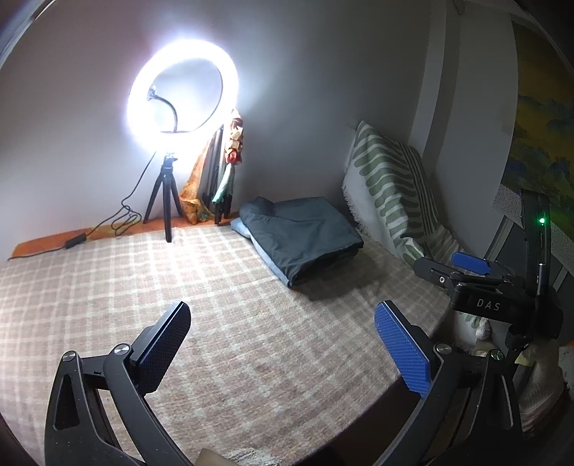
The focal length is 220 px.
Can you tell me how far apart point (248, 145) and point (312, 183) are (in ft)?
1.078

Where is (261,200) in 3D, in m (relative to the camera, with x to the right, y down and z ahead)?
(-0.063, -0.109, 0.635)

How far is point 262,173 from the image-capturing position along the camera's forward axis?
72.1 cm

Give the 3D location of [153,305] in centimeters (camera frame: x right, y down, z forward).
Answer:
(-23.0, 12.0, 33.3)

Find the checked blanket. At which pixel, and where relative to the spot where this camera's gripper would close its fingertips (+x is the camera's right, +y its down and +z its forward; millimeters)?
(222, 344), offset (-92, 128, 172)

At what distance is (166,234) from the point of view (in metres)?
0.495

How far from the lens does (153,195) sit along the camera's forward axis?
50.2cm

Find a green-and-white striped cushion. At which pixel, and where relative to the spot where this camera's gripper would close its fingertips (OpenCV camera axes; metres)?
[389, 186], offset (0.408, -0.231, 0.636)

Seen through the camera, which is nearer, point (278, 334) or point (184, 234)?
point (278, 334)

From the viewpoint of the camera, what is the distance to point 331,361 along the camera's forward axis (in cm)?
31.5

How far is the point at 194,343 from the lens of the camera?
0.291 meters

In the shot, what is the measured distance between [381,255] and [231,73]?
683 millimetres

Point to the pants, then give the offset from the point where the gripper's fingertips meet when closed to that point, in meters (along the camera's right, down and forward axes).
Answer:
(305, 238), offset (0.051, -0.033, 0.383)

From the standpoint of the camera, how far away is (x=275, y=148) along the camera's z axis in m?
0.693

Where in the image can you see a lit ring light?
(181, 88)

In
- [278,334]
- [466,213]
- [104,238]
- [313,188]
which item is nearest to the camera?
[278,334]

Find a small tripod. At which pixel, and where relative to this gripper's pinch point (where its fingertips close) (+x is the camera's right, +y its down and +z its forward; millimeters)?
(165, 200), offset (-293, -127, 362)

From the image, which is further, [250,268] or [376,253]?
[376,253]

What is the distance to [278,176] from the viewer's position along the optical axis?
0.765 metres

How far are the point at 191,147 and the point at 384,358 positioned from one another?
620mm

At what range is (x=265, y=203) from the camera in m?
0.629

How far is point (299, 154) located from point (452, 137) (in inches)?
48.80
